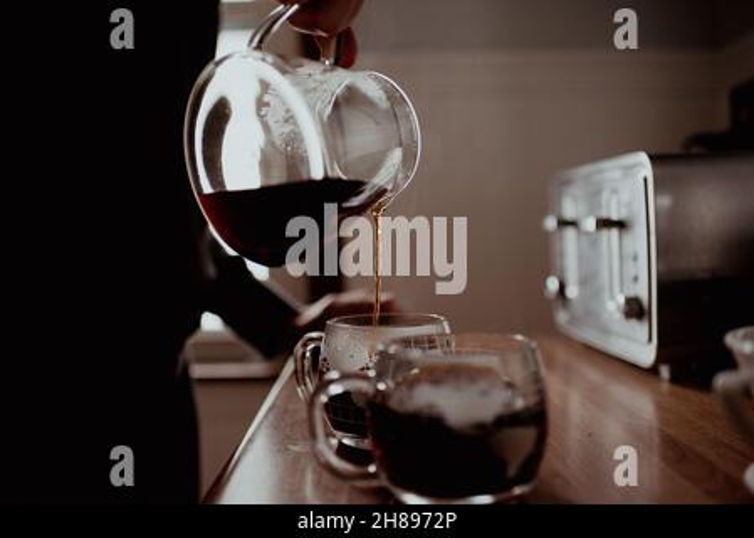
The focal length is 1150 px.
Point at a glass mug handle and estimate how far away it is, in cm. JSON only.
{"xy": [321, 429], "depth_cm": 61.6}
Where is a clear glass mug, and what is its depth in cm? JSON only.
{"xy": [445, 419], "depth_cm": 59.5}
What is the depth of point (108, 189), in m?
0.90
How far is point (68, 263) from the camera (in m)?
0.88
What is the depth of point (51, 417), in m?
0.87
